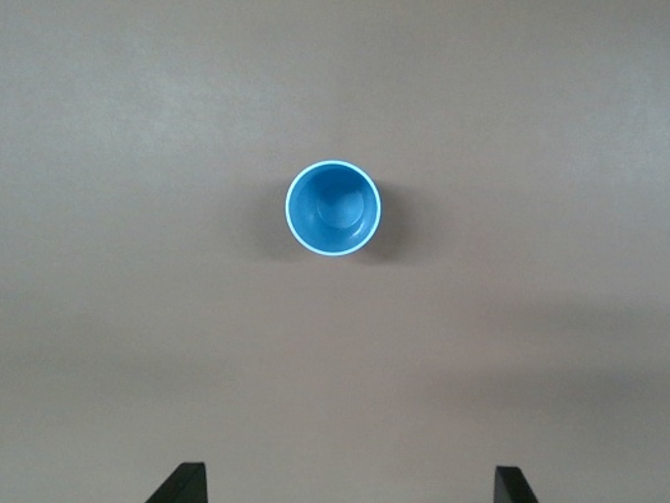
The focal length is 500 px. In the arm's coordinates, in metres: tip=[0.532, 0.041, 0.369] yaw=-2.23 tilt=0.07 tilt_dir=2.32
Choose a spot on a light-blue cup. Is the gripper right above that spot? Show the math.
Light-blue cup: pixel (335, 202)
Going straight down, the gripper lands at: (377, 288)
Error right in the image: about -0.043 m
Error up in the image: about 0.090 m
Image right, in the arm's axes = (cos(yaw), sin(yaw)) = (cos(-2.23), sin(-2.23)) = (-0.612, -0.790)
Image up, in the arm's axes = (-sin(yaw), cos(yaw)) = (0.790, -0.612)
Move = error right * image right + error up * image up = -0.043 * (-0.612, -0.790) + 0.090 * (0.790, -0.612) = (0.097, -0.021) m
Goal = tip + move = (0.532, 0.041) + (0.097, -0.021) = (0.629, 0.020) m
Length of the move = sqrt(0.097^2 + (-0.021)^2) = 0.099 m
Lined up (within 0.02 m)? 0.099 >= 0.02, so no
